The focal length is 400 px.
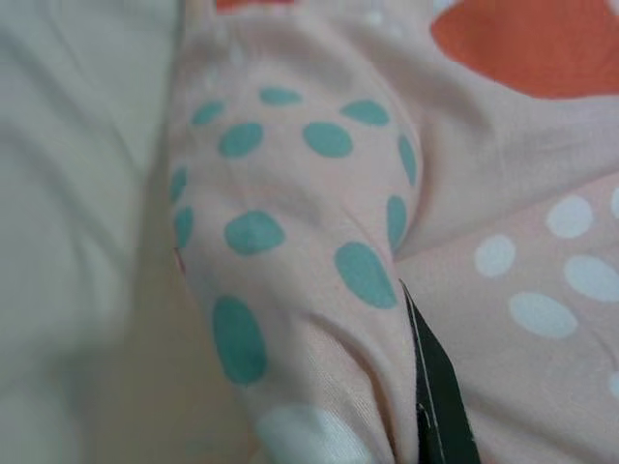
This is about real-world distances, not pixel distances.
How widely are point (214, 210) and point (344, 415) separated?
42 mm

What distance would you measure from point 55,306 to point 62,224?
0.212ft

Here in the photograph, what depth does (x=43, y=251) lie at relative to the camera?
11.63 inches

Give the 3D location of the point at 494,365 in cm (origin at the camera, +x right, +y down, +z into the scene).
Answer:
(4.3, 3.2, 9.4)

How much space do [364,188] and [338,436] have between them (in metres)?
0.048

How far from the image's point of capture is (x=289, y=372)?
0.063 metres

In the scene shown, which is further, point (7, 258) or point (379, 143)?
point (7, 258)

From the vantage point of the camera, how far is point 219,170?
0.261 ft

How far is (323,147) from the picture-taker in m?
0.088

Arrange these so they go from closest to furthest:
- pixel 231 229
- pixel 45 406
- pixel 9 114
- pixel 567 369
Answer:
pixel 231 229 < pixel 567 369 < pixel 45 406 < pixel 9 114

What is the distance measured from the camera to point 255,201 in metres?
0.073

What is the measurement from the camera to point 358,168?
0.087 metres

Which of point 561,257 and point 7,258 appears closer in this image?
point 561,257

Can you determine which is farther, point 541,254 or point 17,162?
point 17,162

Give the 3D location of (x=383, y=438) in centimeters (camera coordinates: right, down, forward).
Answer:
(1.1, 3.3, 6.3)

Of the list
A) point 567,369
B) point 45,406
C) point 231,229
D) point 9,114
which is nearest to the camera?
point 231,229

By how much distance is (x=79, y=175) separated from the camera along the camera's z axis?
31.8cm

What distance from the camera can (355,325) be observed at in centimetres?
6.6

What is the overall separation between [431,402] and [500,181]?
71 mm

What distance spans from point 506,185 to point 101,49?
39.6cm

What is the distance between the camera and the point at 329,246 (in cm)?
7.3

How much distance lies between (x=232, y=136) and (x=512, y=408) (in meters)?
0.088

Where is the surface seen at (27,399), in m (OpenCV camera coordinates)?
(-0.194, 0.113, 0.262)
